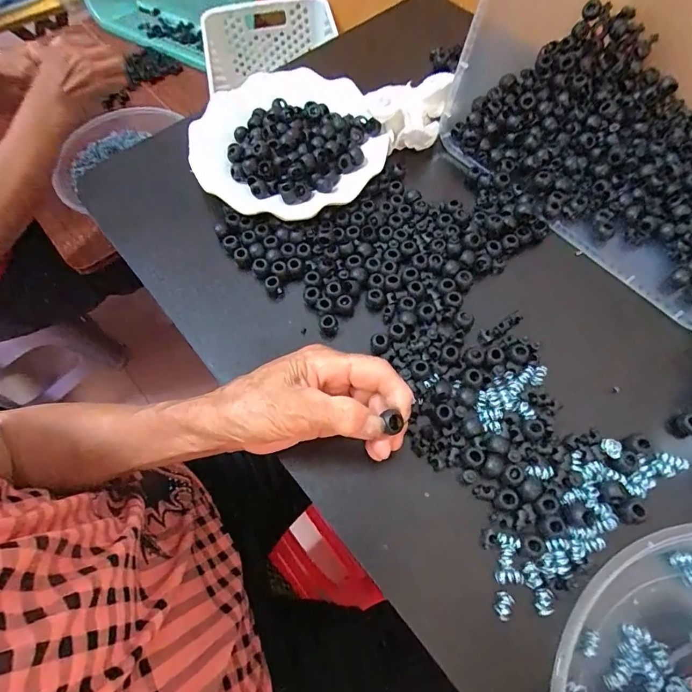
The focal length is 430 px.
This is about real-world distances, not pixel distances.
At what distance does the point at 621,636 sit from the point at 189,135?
1.645ft

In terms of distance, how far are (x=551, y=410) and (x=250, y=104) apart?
0.378m

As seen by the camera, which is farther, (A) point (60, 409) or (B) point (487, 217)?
(B) point (487, 217)

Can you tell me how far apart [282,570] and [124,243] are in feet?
1.353

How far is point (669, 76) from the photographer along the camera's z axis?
36.4 centimetres

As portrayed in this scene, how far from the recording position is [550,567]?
0.266 meters

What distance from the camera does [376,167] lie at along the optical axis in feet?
1.291

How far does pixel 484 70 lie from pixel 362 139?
11.9 centimetres

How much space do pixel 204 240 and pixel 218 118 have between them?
0.415 ft

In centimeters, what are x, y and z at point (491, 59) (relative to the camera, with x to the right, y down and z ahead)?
(12.5, -24.6, 36.9)

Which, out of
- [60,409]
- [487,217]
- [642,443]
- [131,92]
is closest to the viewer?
[642,443]

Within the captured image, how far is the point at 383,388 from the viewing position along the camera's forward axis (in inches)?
10.71

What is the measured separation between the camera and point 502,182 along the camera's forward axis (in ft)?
1.259

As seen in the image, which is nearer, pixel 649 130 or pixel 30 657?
pixel 30 657

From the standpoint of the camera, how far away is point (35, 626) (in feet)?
0.615

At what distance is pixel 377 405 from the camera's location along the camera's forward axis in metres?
0.282

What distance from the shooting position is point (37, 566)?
21.1 centimetres

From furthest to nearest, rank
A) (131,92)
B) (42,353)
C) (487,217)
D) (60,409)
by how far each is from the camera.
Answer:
(42,353) > (131,92) > (487,217) > (60,409)

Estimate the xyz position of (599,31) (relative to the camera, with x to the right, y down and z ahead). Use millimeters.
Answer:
(226, -281, 384)

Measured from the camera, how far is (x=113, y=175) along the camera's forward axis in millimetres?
437

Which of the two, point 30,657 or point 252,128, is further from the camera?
point 252,128

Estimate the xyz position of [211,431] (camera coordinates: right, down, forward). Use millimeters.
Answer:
(-85, 54, 271)

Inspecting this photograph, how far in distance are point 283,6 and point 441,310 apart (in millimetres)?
653
